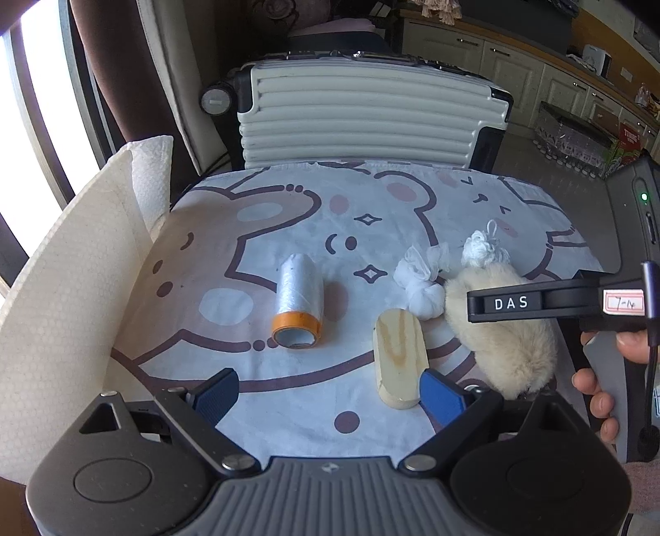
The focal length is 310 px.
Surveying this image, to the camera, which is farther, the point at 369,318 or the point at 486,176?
the point at 486,176

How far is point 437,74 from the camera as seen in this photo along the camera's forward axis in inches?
15.09

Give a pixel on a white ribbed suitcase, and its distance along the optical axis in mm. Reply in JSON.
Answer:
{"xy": [363, 115], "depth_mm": 432}

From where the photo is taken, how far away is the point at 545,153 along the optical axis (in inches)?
41.84

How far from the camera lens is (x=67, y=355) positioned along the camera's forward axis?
0.682ft

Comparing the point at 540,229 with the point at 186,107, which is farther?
the point at 540,229

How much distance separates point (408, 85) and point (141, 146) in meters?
0.403

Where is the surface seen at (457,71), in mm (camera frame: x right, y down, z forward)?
(240, -429, 418)

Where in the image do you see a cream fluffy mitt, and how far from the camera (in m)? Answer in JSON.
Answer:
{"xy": [503, 330], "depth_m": 0.236}

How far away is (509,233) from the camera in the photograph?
404 millimetres

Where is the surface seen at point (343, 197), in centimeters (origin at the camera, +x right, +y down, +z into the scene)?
(2.3, -15.5, 44.1)

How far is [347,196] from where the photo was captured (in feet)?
1.453

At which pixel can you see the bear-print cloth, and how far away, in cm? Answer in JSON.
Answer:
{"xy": [289, 231], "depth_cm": 39.5}

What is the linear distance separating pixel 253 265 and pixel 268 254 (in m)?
0.023

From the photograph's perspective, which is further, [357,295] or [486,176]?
[486,176]

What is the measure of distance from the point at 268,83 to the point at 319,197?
0.668 ft

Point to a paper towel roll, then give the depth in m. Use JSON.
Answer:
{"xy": [299, 292], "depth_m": 0.286}

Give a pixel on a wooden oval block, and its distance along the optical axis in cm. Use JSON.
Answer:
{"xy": [399, 358], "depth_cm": 26.0}

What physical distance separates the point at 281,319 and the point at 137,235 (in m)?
0.256

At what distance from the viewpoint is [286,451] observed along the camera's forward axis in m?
0.232

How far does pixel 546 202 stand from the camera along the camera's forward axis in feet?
1.558

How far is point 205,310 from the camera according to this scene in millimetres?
321
